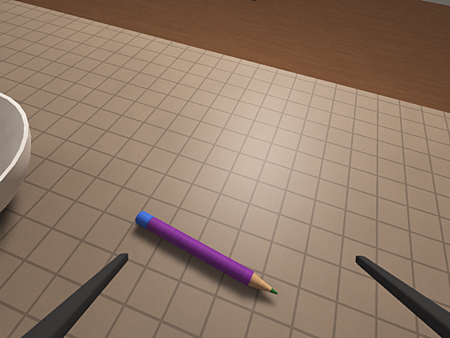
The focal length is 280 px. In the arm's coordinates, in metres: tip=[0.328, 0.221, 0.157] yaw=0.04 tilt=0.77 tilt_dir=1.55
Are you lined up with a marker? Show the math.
Marker: at (202, 251)
Where the gripper would land if lowered vertically: (227, 306)
Offset right in the picture ≈ -0.021 m
Offset up in the picture ≈ 0.036 m
Picture right, in the arm's axes = (cos(yaw), sin(yaw)) = (cos(0.04), sin(0.04)) = (0.999, 0.040)
Picture up, in the arm's axes = (-sin(yaw), cos(yaw)) = (-0.040, 0.999)
Move = offset right × picture right + offset up × picture up = -0.021 × (0.999, 0.040) + 0.036 × (-0.040, 0.999) = (-0.022, 0.035) m
Goal = tip + move = (0.328, 0.221) + (-0.022, 0.035) = (0.306, 0.256) m
Distance to move = √((-0.022)² + 0.035²) = 0.041 m
Lined up (within 0.02 m)? 0.041 ≥ 0.02, so no
